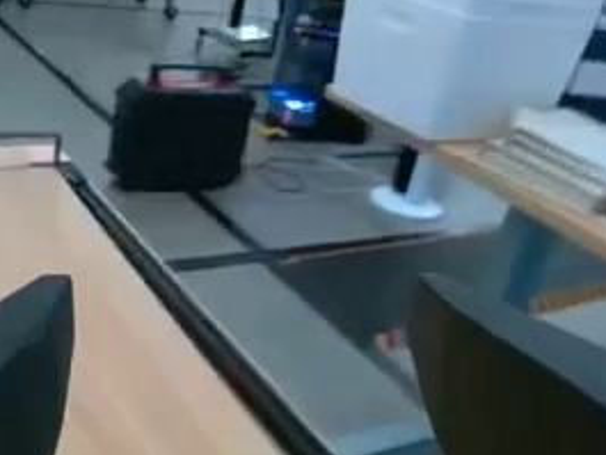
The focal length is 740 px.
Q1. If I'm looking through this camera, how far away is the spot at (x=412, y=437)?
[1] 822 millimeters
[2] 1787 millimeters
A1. [2] 1787 millimeters

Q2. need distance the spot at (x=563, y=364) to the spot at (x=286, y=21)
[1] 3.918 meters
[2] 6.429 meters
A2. [1] 3.918 meters

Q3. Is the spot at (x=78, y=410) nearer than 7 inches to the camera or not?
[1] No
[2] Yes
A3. [1] No

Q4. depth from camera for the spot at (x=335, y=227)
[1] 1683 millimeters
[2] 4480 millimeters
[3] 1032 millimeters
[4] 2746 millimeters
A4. [4] 2746 millimeters

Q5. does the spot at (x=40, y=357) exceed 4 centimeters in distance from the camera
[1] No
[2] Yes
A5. [2] Yes

